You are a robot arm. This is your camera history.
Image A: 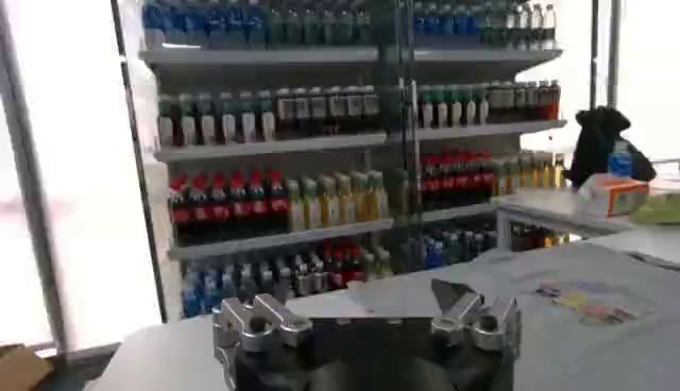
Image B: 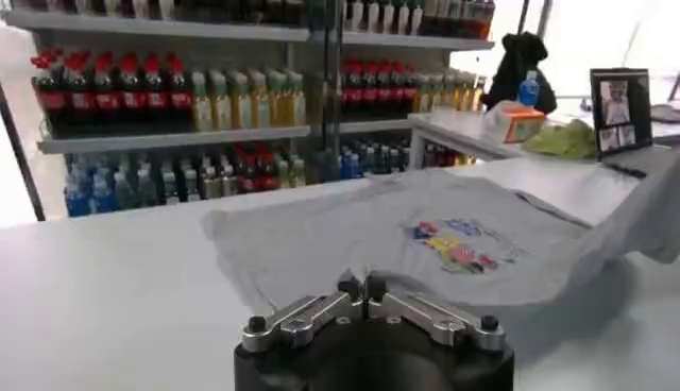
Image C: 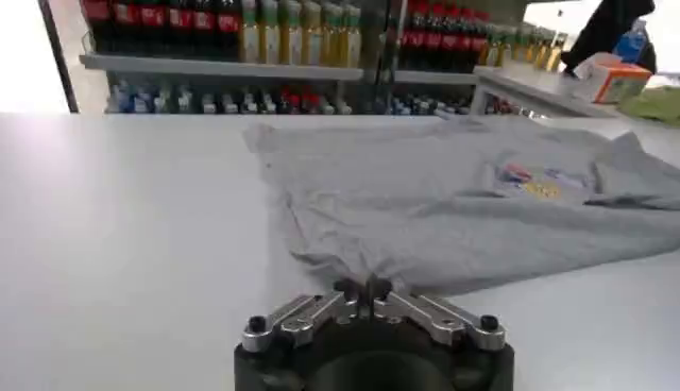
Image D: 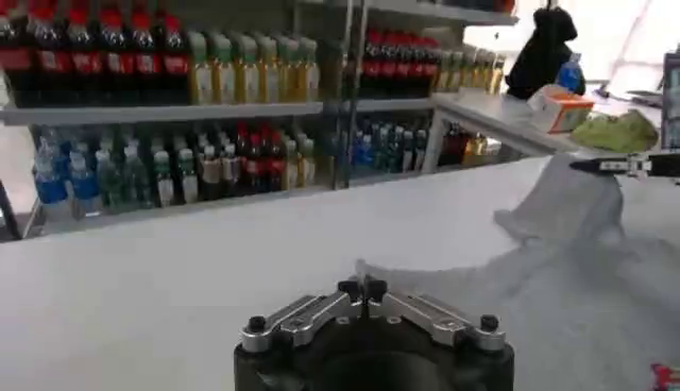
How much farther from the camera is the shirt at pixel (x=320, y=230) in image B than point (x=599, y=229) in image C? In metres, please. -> 0.20 meters
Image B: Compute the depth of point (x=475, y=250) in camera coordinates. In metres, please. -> 0.50 meters
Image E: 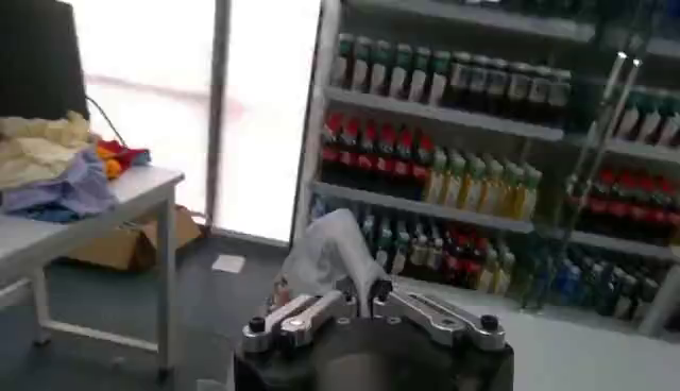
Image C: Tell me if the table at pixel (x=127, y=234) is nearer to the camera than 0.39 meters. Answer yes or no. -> Yes
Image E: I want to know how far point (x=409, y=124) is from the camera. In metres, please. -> 1.59 meters
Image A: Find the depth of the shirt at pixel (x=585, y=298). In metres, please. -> 0.56 meters
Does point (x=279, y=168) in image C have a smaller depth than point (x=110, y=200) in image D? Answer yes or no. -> Yes
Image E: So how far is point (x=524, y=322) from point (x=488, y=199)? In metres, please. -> 0.80 meters
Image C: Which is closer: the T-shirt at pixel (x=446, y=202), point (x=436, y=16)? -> The T-shirt at pixel (x=446, y=202)
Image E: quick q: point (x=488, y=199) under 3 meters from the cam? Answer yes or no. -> Yes
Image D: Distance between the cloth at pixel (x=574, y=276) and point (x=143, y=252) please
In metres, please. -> 0.47 meters
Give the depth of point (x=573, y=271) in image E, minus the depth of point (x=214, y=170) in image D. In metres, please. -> 0.21 meters
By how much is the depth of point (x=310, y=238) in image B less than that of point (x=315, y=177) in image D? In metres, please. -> 0.88 meters
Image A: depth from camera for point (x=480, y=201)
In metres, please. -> 1.62 meters
